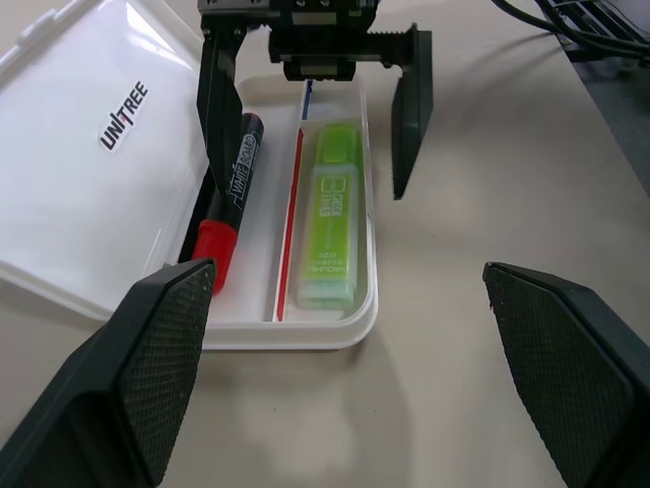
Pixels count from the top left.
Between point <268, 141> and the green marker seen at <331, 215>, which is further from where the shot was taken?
point <268, 141>
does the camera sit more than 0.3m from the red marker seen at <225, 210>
no
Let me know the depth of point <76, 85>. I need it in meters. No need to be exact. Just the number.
0.18
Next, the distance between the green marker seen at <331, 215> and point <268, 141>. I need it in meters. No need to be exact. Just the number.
0.08
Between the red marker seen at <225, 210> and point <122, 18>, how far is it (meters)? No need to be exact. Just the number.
0.12
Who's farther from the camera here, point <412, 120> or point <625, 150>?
point <625, 150>
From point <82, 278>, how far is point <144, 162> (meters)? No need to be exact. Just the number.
0.07
